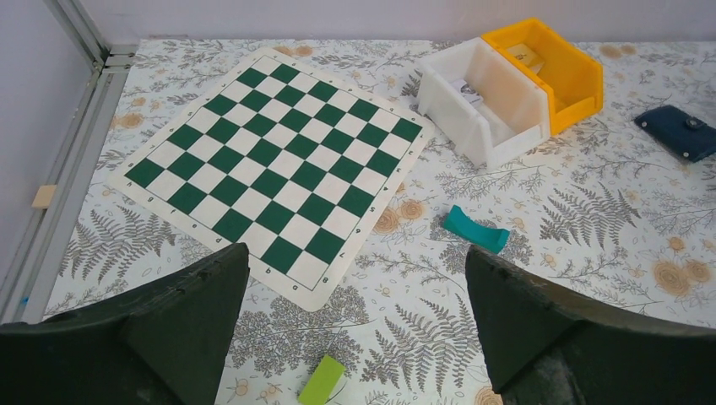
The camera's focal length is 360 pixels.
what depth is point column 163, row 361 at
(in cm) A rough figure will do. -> Depth: 9 centimetres.
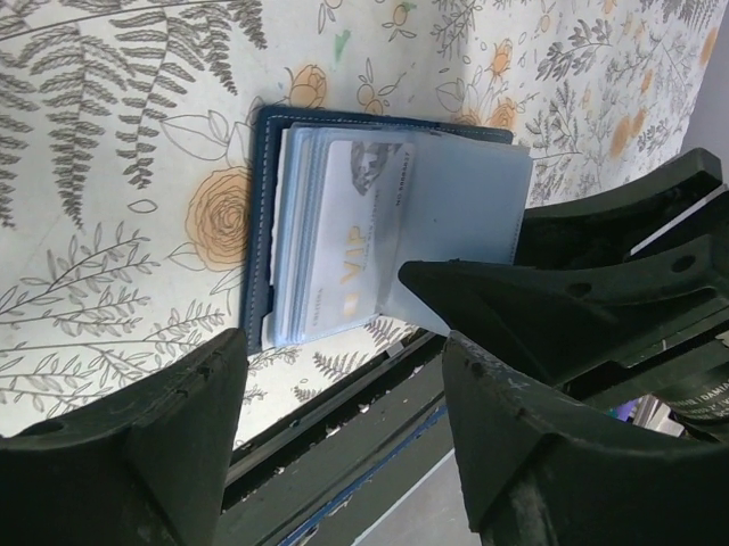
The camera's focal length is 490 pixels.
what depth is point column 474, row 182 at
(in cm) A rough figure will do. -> Depth: 22 centimetres.
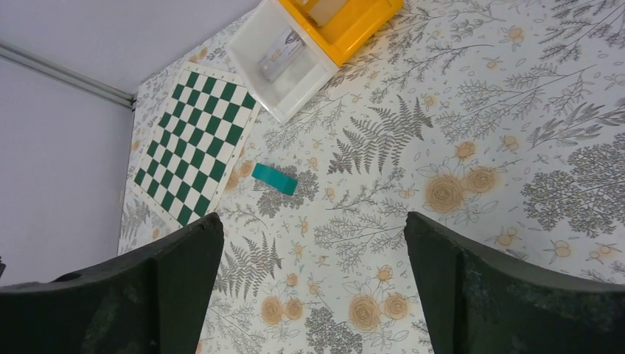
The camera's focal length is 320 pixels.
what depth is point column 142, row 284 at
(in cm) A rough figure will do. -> Depth: 8 centimetres.
